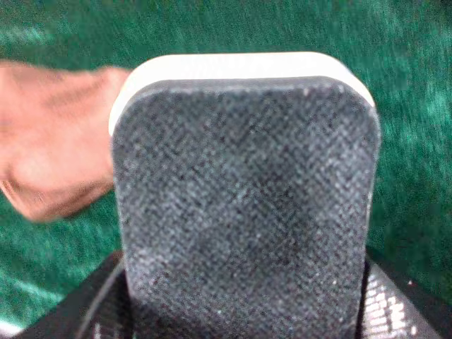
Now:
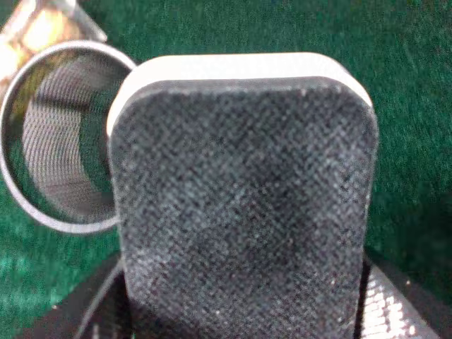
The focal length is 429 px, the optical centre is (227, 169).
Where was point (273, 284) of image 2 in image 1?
moved
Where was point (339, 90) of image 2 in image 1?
moved
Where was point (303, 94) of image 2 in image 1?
moved
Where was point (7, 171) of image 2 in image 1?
out of view
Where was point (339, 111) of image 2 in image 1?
moved
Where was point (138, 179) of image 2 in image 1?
moved
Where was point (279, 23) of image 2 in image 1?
out of view
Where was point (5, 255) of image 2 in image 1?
out of view
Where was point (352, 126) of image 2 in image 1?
moved
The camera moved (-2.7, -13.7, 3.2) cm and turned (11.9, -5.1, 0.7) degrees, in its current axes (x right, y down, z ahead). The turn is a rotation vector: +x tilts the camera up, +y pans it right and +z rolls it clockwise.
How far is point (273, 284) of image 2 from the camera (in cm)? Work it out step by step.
Same point in image 1: it moved, so can't triangulate
Estimated depth: about 8.9 cm
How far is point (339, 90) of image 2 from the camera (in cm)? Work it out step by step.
Same point in image 1: it moved, so can't triangulate
Estimated depth: about 7.5 cm
